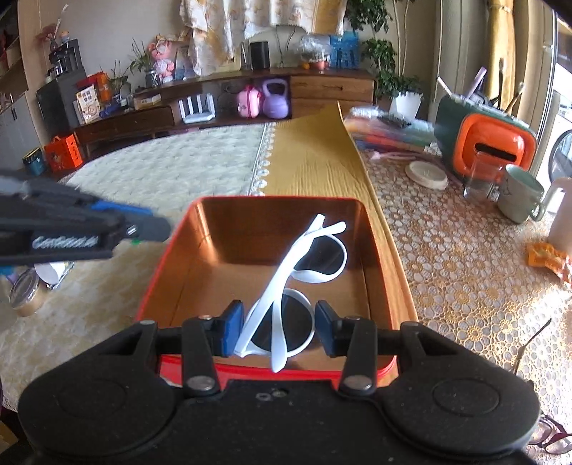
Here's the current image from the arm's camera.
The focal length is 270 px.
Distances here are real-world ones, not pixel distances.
Prompt: How far is pixel (154, 315) located from pixel (237, 432)?
Response: about 17.9 centimetres

Prompt: Check whether the camera can see a red box. (Y/N)
Response: Y

Prompt: If you stretched a string from the white sunglasses located at (299, 275) straight to pixel (69, 112), how long would it be? (Use "missing" if it's out of view.)
Response: about 273.2 centimetres

